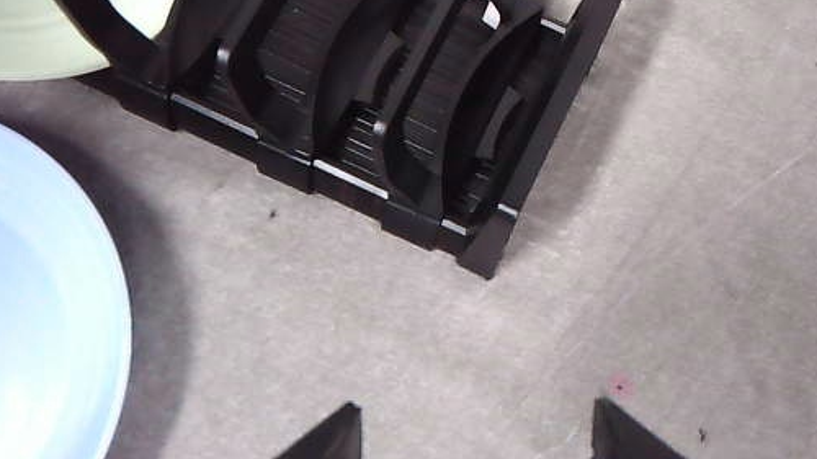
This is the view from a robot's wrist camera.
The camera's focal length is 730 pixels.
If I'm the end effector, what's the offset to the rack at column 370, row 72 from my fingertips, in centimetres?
left: 4.5; up: 2.9; forward: 21.2

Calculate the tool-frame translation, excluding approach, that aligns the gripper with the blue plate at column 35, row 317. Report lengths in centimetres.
left: 16.8; down: 5.4

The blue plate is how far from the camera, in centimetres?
28.1

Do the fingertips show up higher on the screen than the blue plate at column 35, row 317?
no

